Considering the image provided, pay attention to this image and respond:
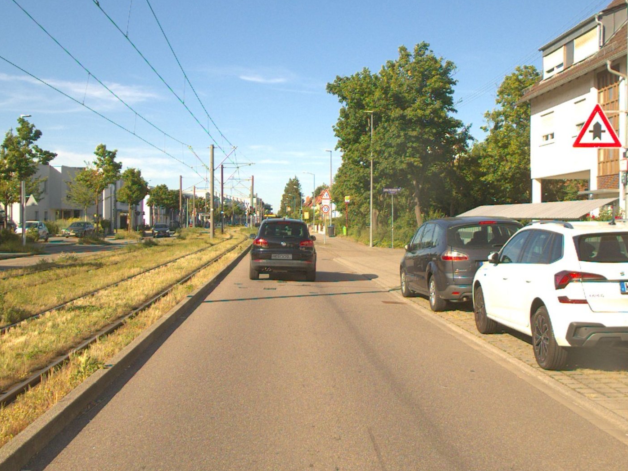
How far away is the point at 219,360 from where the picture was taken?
27.1ft

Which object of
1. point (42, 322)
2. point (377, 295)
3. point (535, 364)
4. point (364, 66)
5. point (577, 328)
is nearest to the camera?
point (577, 328)

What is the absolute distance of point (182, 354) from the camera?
27.8 feet

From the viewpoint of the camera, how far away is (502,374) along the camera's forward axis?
7713 millimetres

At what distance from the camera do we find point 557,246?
8077 mm

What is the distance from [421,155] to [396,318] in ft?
118

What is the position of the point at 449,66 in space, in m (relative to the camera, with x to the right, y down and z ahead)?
(9.08, -10.75, 48.71)

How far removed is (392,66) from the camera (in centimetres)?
5126

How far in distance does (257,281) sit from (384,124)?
29454mm

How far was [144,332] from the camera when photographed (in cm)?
1003

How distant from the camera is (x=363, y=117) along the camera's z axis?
50.7 metres

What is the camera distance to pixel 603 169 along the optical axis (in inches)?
1074

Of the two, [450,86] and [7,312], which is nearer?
[7,312]

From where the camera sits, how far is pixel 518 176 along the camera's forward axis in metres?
46.9

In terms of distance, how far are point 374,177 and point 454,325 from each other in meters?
40.2

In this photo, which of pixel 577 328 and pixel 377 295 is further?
pixel 377 295

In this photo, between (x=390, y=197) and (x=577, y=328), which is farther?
(x=390, y=197)

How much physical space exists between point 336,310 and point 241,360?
5448mm

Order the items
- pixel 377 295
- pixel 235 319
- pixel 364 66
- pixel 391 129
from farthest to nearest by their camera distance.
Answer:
pixel 364 66 → pixel 391 129 → pixel 377 295 → pixel 235 319

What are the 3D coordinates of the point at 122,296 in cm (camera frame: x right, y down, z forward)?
(-386, 118, 1460)

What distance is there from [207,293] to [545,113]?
22442 millimetres

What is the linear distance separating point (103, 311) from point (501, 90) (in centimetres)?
4165

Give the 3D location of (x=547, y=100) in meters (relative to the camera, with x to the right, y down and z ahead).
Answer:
(10.42, -5.77, 32.69)
